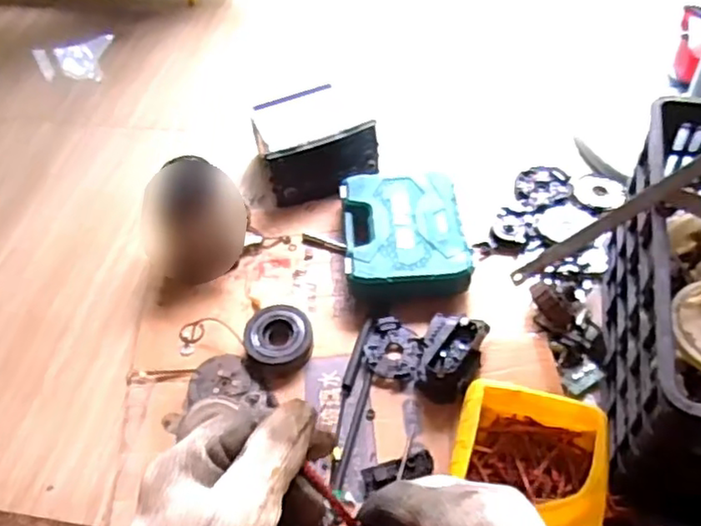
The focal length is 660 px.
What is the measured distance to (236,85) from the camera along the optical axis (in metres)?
1.445

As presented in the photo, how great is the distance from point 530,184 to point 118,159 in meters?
0.842

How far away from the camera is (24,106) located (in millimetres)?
1598

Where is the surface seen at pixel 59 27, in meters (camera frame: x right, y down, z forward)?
(-0.841, -0.679, 1.875)

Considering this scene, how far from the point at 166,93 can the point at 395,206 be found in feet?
2.226

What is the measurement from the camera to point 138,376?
39.86 inches

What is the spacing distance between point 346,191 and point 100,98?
2.493 feet

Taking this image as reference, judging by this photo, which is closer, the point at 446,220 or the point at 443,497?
the point at 443,497

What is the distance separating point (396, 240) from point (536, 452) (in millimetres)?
392

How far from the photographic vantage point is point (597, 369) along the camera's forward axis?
984 millimetres

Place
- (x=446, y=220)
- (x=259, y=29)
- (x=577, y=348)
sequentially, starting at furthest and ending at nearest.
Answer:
(x=259, y=29)
(x=446, y=220)
(x=577, y=348)

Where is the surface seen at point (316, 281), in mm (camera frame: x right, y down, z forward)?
(-58, 32, 1114)

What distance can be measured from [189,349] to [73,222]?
0.428 meters

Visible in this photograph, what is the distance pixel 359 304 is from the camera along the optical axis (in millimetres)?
1081

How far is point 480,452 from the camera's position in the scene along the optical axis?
87.5 centimetres

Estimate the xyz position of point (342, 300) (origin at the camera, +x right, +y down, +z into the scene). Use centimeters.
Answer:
(-1.3, 6.1, 108.5)

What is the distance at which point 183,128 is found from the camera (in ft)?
4.648

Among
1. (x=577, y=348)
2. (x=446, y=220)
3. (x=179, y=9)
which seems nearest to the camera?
(x=577, y=348)

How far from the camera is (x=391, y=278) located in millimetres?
1025

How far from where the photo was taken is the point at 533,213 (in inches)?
45.59

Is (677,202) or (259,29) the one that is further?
(259,29)

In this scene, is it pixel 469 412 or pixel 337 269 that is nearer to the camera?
pixel 469 412

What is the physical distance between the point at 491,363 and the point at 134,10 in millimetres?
1499
